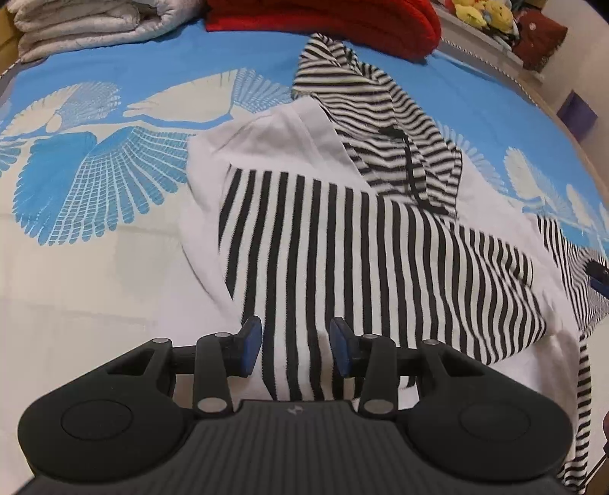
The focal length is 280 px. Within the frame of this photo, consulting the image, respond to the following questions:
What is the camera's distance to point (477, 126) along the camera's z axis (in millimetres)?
455

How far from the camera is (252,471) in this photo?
0.041m

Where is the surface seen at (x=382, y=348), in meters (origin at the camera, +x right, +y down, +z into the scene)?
(0.029, 0.033, 0.092)

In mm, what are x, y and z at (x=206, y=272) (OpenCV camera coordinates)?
(-69, 13, 209)

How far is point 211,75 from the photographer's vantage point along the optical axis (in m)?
0.353

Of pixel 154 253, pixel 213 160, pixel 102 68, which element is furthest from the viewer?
pixel 102 68

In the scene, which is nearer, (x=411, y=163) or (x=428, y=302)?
(x=428, y=302)

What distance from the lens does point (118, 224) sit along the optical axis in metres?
0.217

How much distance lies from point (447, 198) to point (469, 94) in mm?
495

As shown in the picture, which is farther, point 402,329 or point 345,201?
point 345,201

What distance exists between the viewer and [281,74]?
0.384 meters

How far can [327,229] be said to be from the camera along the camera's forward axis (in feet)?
0.813

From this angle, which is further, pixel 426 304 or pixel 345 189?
pixel 345 189

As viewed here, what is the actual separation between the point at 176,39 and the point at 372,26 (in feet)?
1.433

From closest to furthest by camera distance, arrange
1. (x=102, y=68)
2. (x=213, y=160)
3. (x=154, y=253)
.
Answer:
(x=154, y=253) → (x=213, y=160) → (x=102, y=68)

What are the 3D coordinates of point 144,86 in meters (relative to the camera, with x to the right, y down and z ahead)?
(-0.227, -0.249, 0.320)

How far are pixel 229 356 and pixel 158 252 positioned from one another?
15.4 cm

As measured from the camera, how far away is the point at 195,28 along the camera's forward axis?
17.90 inches

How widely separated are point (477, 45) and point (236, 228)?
1.400 m

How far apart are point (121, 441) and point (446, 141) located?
44.7 cm

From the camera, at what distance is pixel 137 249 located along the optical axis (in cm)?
21.1

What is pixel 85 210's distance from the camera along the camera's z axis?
8.47 inches

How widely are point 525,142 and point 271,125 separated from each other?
2.178 ft
